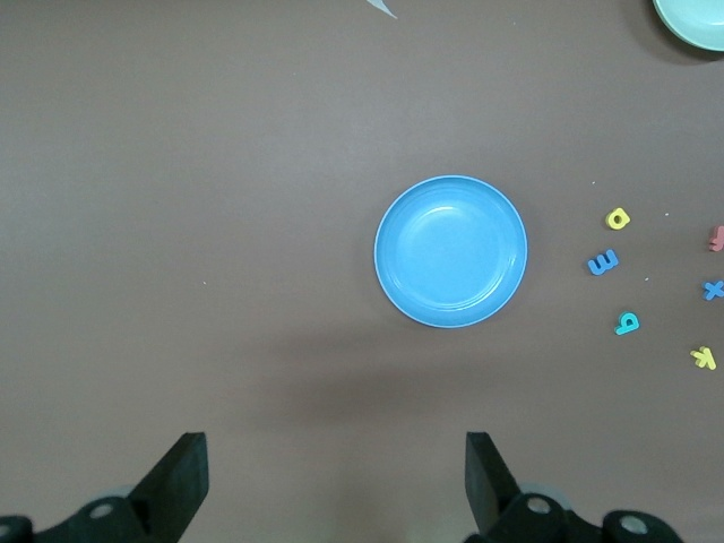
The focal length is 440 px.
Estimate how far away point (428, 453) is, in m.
0.625
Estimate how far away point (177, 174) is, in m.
0.583
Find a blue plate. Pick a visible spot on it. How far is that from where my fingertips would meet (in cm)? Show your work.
Where the fingertips would meet: at (338, 442), depth ≈ 16.4 cm
Blue plate: at (450, 243), depth ≈ 58.0 cm
Forward = object depth − fingertip depth = 58.0 − 16.4 = 41.6 cm
Right of the fingertips ≈ 12.3 cm
Down from the fingertips ≈ -10.5 cm
Distance = √(forward² + right² + down²) = √(41.6² + 12.3² + (-10.5)²) = 44.6 cm
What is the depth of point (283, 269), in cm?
59.6
